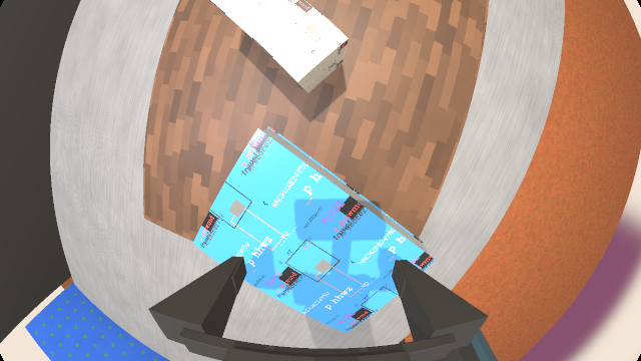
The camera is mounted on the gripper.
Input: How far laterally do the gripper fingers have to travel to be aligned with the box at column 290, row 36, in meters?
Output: left by 0.018 m
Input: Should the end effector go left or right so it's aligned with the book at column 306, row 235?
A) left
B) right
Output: A)
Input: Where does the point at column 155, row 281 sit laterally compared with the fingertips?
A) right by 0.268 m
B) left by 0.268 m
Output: B)
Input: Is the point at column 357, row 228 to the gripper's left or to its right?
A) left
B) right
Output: B)
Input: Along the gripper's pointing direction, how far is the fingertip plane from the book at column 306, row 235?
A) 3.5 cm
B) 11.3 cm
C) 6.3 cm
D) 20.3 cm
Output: C)
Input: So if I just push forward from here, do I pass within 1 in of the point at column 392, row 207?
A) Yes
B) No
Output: B)
